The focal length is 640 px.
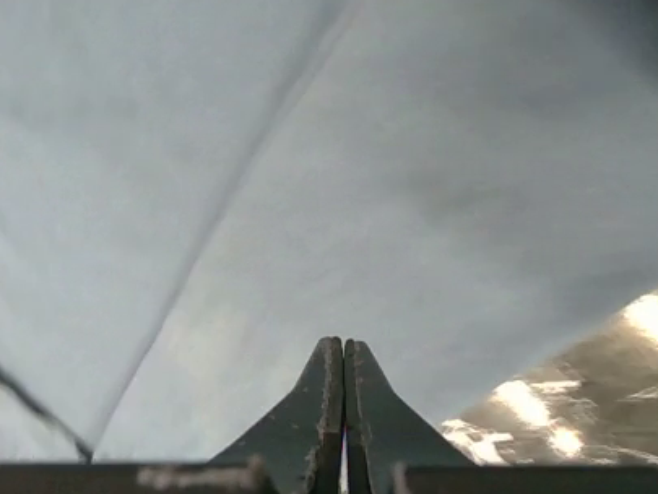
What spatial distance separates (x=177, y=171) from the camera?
250 millimetres

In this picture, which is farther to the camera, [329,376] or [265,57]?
[265,57]

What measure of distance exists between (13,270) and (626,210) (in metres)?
0.308

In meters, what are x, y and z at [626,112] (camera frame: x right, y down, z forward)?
(0.076, -0.034, 0.161)

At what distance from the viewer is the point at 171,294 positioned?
0.951ft

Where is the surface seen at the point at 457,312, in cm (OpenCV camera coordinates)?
(4.5, 2.3, 21.8)

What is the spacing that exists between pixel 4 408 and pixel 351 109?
1.234 feet

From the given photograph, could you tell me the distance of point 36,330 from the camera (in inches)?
14.48

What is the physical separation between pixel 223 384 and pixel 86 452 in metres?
0.167

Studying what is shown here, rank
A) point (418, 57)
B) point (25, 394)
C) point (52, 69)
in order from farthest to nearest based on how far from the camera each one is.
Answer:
1. point (25, 394)
2. point (52, 69)
3. point (418, 57)

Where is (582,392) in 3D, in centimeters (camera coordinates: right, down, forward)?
(8.6, 4.9, 21.0)

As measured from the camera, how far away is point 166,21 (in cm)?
21.7

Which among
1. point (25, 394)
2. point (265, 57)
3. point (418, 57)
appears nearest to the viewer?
point (418, 57)

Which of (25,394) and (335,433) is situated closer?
(335,433)

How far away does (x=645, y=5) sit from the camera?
148 mm

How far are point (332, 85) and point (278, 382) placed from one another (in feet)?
0.469

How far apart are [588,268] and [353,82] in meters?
0.090

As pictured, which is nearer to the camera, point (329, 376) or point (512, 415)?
point (329, 376)

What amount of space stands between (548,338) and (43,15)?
21.8 cm

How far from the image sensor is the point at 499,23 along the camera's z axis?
0.166 metres

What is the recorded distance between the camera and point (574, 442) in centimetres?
22.2

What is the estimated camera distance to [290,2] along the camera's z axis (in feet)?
0.630

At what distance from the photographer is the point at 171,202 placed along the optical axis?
0.854 feet
